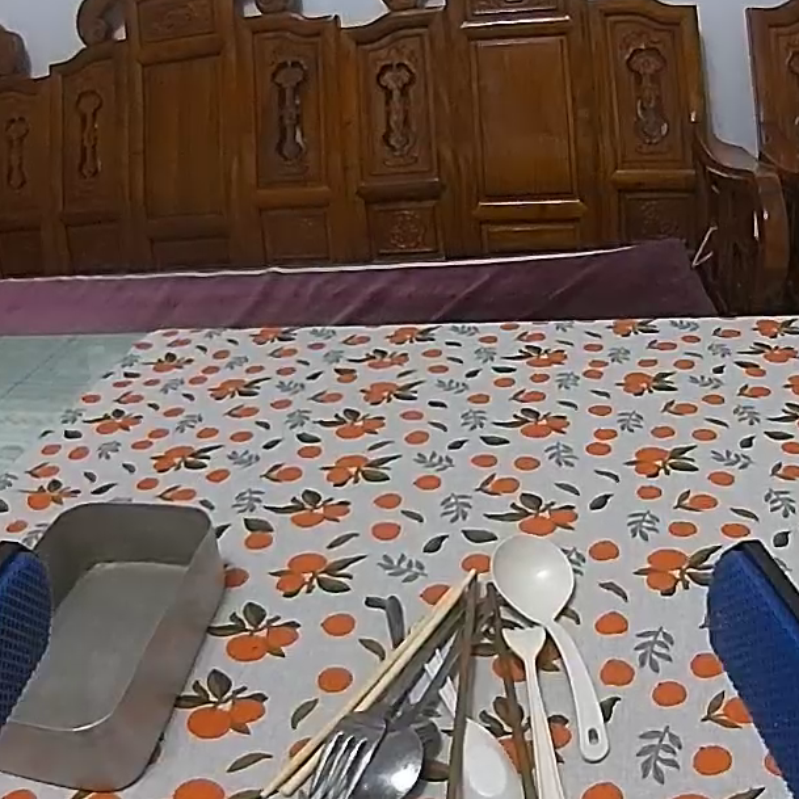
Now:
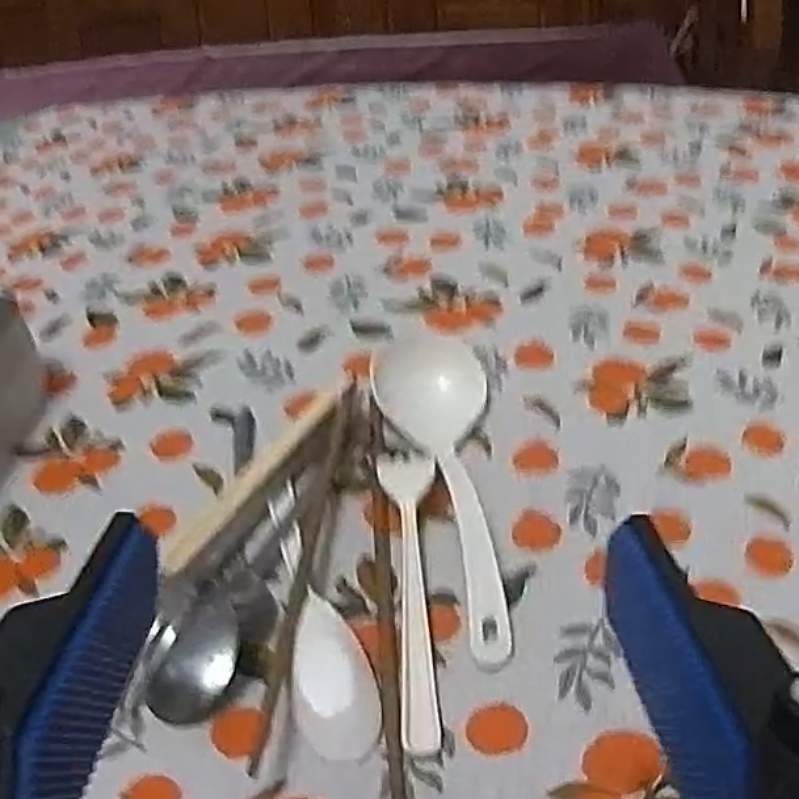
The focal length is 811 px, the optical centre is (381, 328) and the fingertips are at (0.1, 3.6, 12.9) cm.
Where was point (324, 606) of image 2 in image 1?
[480, 729]
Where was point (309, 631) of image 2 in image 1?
[471, 745]
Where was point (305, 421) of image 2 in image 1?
[442, 606]
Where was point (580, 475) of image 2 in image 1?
[644, 634]
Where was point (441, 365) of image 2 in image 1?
[539, 561]
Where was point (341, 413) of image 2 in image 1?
[470, 599]
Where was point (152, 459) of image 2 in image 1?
[325, 635]
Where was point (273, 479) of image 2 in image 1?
[425, 647]
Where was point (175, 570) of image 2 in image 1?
[360, 711]
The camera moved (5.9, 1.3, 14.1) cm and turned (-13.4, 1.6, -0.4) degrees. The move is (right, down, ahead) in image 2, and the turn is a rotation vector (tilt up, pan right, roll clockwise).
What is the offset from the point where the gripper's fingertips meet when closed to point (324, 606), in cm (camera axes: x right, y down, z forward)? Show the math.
In image 1: (480, 729)
Lens distortion: too large to triangulate
Estimated depth ~ 28.0 cm
Right of the camera ~ -2.0 cm
Down from the camera ~ 10.1 cm
From the fingertips = (right, down, depth) - fingertips = (-2.0, 10.1, 28.0) - (0.1, 3.6, 12.9) = (-2.1, 6.5, 15.1) cm
Between the fingers? no
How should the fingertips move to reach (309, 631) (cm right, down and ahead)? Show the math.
In image 1: (471, 745)
Lens distortion: too large to triangulate
Estimated depth ~ 27.2 cm
Right of the camera ~ -2.6 cm
Down from the camera ~ 10.7 cm
From the fingertips = (right, down, depth) - fingertips = (-2.6, 10.7, 27.2) - (0.1, 3.6, 12.9) = (-2.7, 7.1, 14.3) cm
Between the fingers? no
